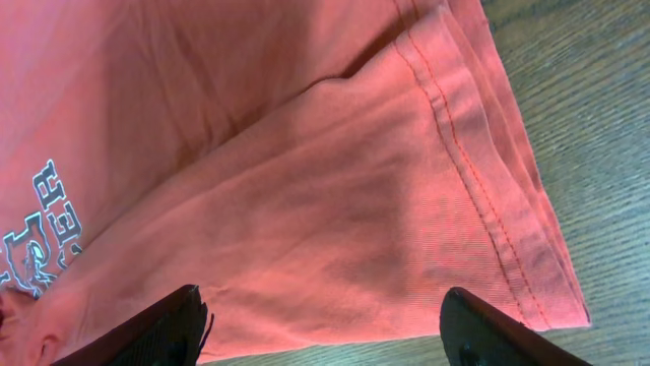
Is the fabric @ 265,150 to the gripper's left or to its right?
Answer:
Left
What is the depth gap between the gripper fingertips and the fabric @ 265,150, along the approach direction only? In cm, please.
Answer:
About 10.2 cm
